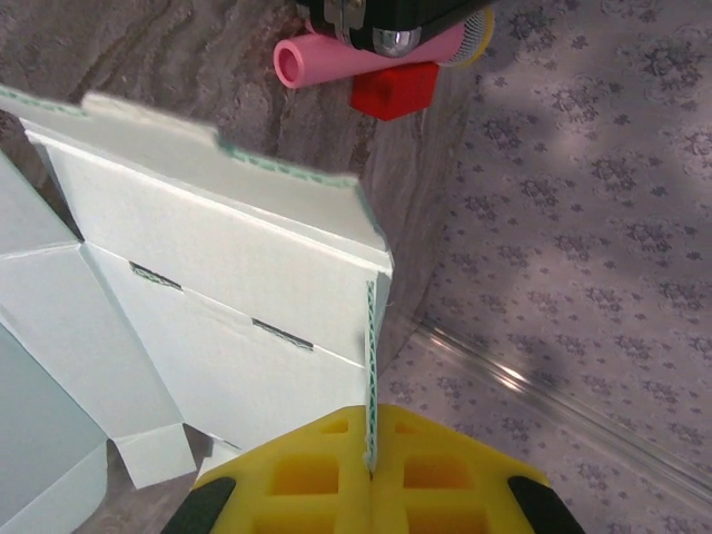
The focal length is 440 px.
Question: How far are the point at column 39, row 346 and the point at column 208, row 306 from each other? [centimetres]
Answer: 7.9 cm

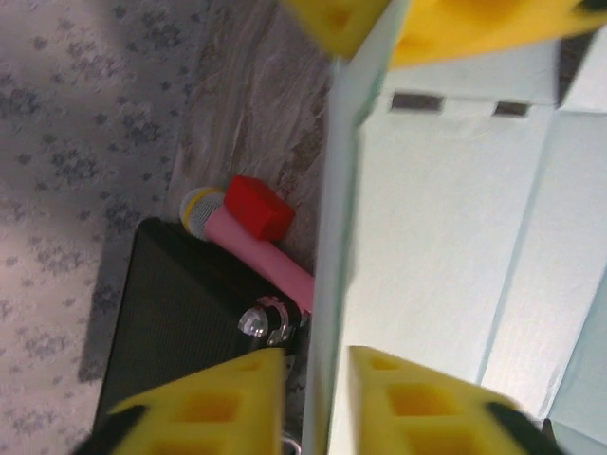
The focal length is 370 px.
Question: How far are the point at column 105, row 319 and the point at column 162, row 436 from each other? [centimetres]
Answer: 52.9 cm

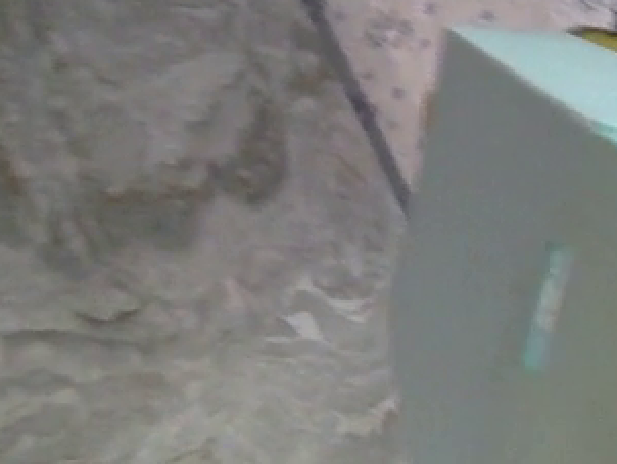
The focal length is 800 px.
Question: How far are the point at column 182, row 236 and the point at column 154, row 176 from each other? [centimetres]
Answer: 3.6 cm

